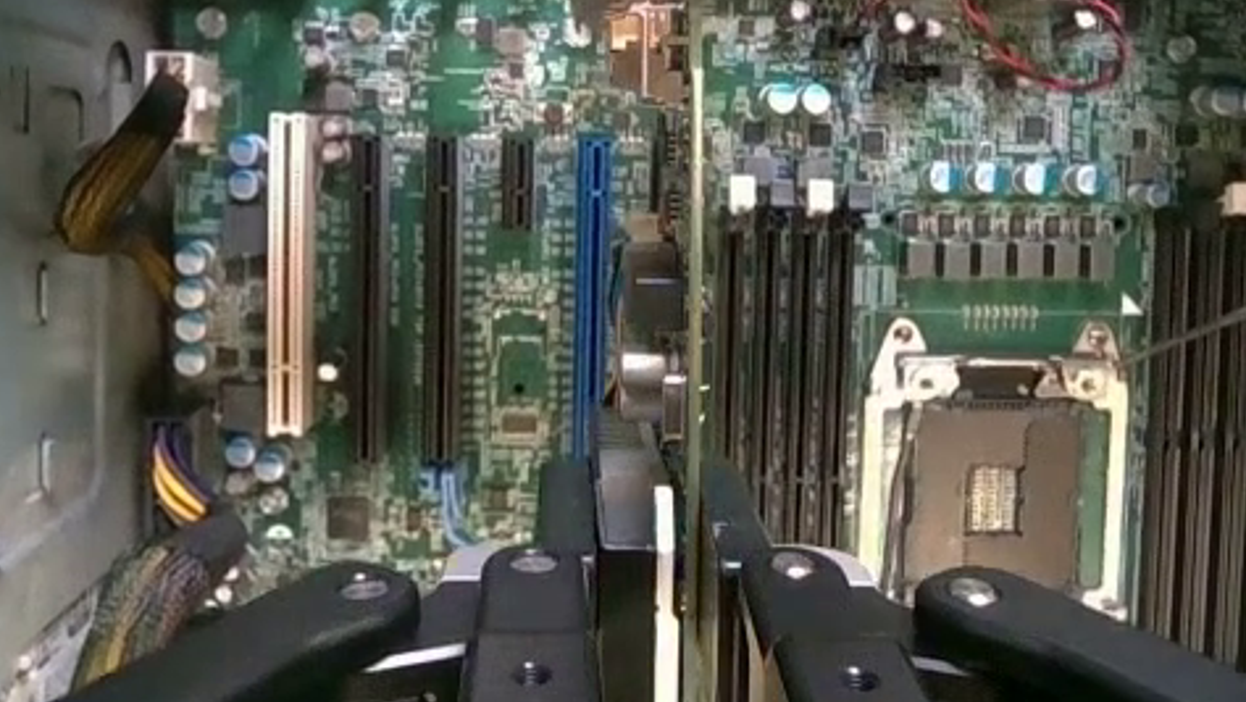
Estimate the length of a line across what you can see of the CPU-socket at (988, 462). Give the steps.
Physical span ~ 7.7 cm
Edge pixels: (860, 459), (1126, 467)
Apparent span = sqrt((1126 - 860)**2 + (467 - 459)**2) = 266 px
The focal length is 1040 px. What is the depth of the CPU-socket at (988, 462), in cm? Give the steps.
Depth = focal length * physical span / apparent span = 1040 * 7.7 / 266 = 30.1 cm
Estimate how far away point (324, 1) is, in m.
0.285
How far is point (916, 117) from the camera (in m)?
0.288
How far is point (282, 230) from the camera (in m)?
0.274
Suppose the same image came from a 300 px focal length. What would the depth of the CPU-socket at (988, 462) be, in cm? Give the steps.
Depth = focal length * physical span / apparent span = 300 * 7.7 / 266 = 8.7 cm
